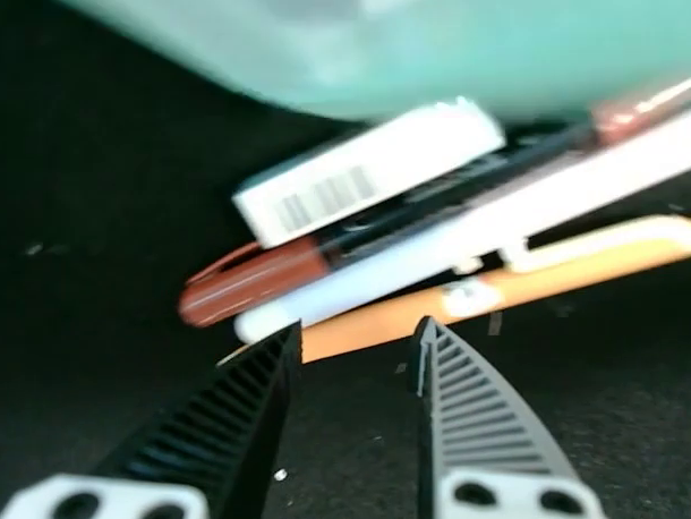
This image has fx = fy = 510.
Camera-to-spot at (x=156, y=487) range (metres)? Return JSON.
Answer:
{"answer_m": 0.076}
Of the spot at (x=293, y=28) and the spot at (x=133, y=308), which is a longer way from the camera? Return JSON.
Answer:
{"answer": "spot at (x=133, y=308)"}
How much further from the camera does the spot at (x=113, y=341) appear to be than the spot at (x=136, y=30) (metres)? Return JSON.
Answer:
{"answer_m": 0.033}
